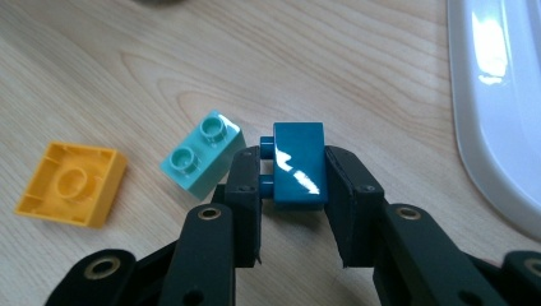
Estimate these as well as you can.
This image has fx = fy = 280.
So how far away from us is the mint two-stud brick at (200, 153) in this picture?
10.5 cm
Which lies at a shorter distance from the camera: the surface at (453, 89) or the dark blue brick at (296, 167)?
the dark blue brick at (296, 167)
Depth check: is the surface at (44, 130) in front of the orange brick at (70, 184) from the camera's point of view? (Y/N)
N
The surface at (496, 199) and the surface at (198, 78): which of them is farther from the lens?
the surface at (198, 78)
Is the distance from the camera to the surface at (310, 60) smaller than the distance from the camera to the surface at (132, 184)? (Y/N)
N
